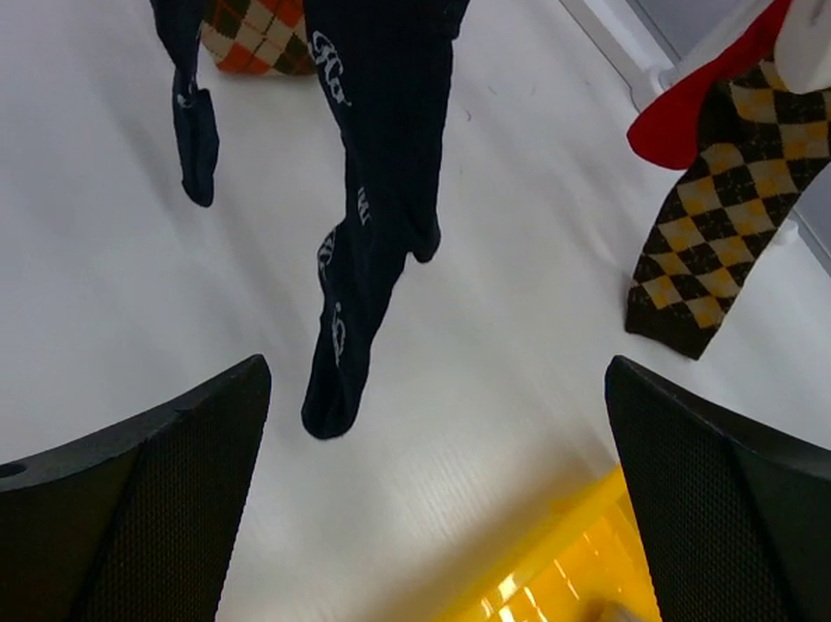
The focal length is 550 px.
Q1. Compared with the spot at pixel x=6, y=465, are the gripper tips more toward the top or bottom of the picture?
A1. top

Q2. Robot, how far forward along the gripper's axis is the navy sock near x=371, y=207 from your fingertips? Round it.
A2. 5 cm

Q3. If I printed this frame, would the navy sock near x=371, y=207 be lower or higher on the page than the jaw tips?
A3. higher

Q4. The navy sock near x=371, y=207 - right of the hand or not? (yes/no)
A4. no

